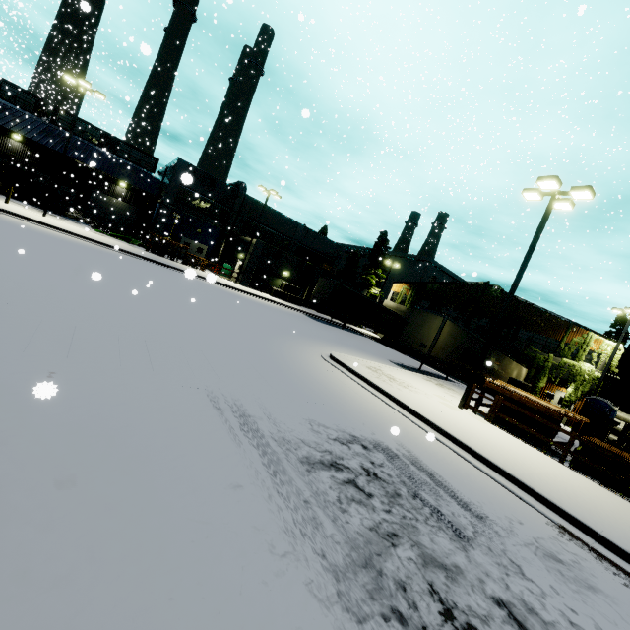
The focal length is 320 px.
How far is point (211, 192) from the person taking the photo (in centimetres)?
3603

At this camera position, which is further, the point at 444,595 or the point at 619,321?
the point at 619,321

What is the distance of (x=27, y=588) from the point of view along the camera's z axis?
221 cm

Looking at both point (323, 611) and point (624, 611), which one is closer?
point (323, 611)

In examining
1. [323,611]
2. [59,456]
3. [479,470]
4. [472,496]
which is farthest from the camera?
[479,470]

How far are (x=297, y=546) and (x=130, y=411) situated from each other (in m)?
3.04

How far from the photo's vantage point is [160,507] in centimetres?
327

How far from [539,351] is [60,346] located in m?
33.6

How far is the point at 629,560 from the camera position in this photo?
601 centimetres

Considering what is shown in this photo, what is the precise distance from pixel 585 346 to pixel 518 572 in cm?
2890

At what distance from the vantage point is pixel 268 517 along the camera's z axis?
3.71 metres

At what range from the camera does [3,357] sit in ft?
15.5

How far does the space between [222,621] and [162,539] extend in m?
0.89

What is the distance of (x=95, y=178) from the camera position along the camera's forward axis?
118 feet

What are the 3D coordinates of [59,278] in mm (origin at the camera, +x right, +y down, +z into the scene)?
(-8211, -1187, 10125)

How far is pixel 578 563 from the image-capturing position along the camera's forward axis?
5.46 m

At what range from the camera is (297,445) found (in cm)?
563

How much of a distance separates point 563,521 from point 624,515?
3.08 m

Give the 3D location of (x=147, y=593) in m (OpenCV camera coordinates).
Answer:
(-1.31, 2.18, 2.47)

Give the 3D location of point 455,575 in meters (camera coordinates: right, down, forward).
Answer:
(1.78, 3.30, 3.99)

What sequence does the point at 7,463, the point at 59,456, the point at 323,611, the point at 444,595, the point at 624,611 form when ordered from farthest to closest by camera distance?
the point at 624,611 → the point at 444,595 → the point at 59,456 → the point at 7,463 → the point at 323,611

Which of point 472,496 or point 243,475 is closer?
point 243,475

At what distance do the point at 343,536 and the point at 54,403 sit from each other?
13.6 feet
